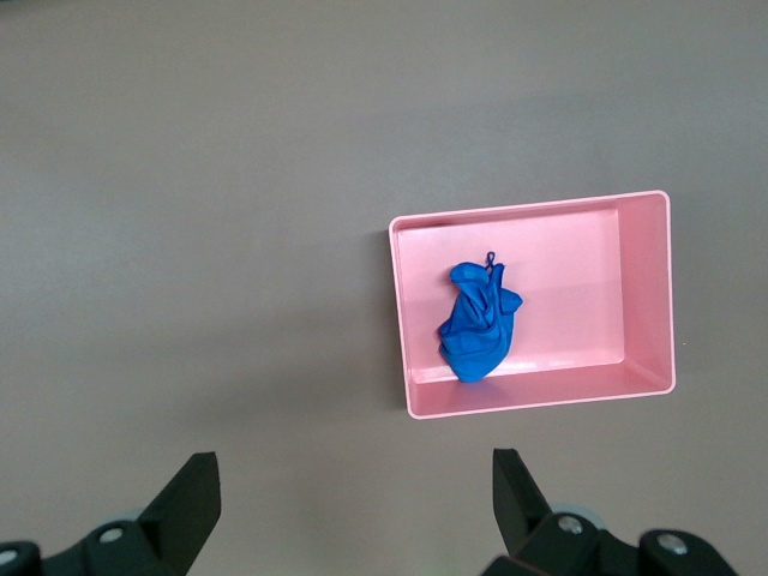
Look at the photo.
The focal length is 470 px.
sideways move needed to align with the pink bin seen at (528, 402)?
right by 18.7 centimetres
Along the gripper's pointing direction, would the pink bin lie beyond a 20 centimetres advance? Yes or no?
yes
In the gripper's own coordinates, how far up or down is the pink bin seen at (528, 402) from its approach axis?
down by 12.3 centimetres
